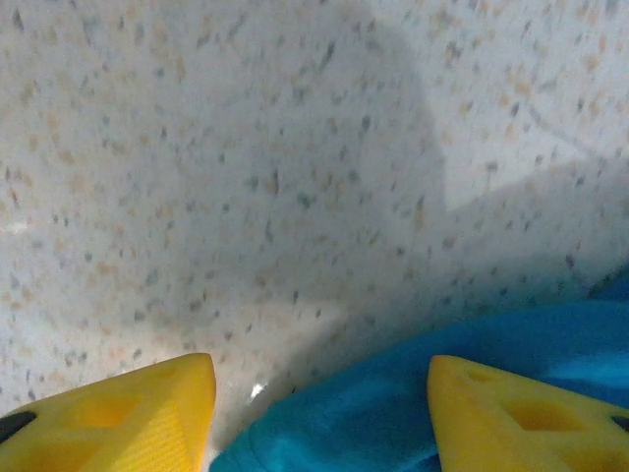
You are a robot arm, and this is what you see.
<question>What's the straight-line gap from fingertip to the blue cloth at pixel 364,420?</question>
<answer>0.6 inches.</answer>
